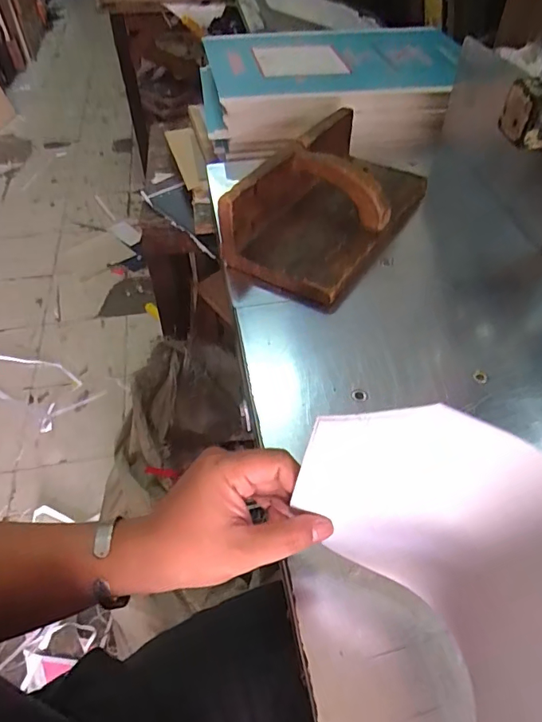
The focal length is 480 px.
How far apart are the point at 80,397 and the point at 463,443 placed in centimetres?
145.0

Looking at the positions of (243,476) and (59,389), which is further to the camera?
(59,389)

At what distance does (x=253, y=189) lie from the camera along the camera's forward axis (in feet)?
1.93

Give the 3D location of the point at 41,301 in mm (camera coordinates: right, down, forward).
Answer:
(-832, -216, 1760)

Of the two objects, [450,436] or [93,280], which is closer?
[450,436]

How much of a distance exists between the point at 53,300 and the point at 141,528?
63.88 inches

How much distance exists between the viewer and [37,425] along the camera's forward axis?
4.671ft

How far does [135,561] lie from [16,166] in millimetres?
2327

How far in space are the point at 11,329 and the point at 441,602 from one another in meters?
1.70

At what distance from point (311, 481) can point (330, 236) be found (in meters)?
0.40

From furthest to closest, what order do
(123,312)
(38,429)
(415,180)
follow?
(123,312), (38,429), (415,180)

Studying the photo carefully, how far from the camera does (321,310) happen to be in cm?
58.8

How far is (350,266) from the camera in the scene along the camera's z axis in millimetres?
599

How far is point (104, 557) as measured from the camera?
328 mm

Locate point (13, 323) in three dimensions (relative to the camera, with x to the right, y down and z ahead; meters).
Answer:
(-0.899, -0.132, 1.689)

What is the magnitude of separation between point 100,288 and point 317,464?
1.72 meters

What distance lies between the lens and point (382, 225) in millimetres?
635

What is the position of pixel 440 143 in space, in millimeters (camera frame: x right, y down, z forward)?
(288, -370, 823)

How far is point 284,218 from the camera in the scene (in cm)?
66.1

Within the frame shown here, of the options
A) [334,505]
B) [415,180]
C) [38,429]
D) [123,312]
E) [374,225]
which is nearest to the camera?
[334,505]

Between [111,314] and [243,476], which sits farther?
[111,314]

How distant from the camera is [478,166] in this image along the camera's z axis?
2.594ft

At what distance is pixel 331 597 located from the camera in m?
0.43
